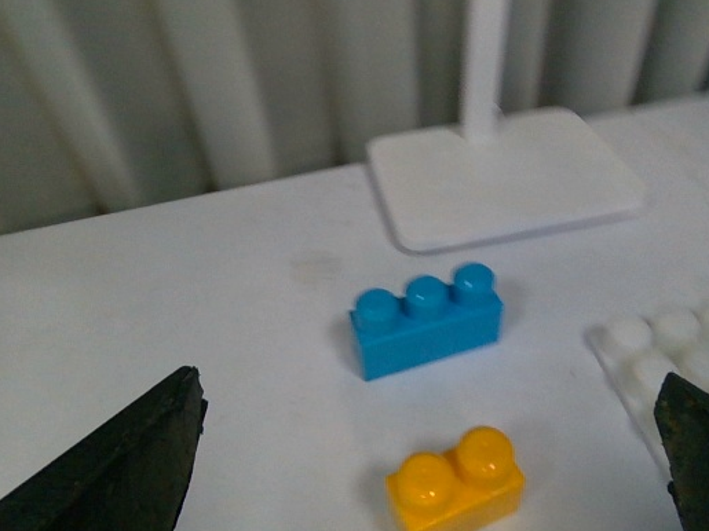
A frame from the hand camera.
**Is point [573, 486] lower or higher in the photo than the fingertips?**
lower

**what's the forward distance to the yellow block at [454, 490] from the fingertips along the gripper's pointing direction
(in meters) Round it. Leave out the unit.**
0.09

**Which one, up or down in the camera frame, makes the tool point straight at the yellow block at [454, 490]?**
down

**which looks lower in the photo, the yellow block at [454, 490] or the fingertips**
the yellow block at [454, 490]

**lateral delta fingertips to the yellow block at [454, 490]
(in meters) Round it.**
0.03 to the right

